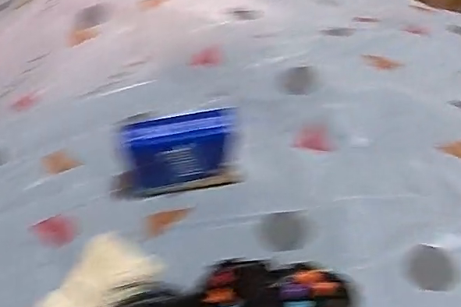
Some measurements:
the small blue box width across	7.1 centimetres
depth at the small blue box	30.5 centimetres
